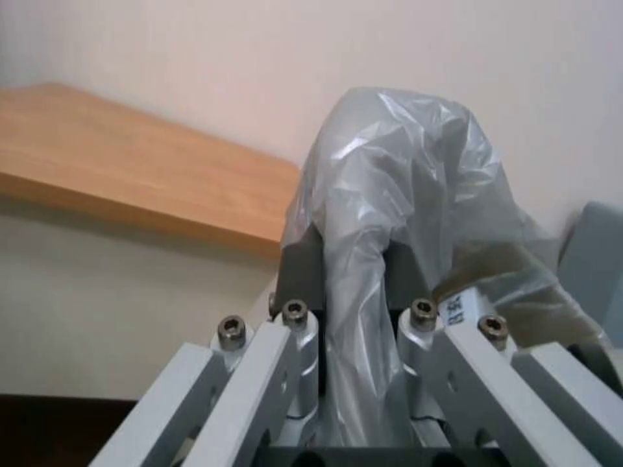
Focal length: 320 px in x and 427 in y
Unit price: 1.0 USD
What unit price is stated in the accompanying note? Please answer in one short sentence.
The stated unit price is 1.0 USD.

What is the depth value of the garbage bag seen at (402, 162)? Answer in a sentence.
The garbage bag seen at (402, 162) is at a depth of 117 mm.

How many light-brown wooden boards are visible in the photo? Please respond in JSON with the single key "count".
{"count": 1}

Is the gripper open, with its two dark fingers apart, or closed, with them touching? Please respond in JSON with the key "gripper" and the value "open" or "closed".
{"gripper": "open"}

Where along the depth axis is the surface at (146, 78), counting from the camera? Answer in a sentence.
The estimated depth of the surface at (146, 78) from the camera is 504 mm.

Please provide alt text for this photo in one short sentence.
A robotic gripper with a translucent plastic bag between its fingers, near a wooden surface and a pale wall.

